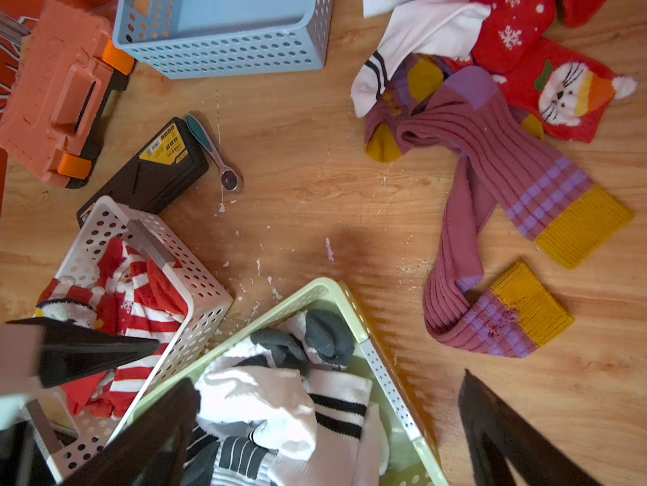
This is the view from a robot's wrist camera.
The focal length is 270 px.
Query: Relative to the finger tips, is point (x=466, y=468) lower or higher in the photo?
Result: lower
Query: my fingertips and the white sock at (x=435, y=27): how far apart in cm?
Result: roughly 28.6 centimetres
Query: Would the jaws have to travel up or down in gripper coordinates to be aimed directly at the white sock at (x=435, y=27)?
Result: up
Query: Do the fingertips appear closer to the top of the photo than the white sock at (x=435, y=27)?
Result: no
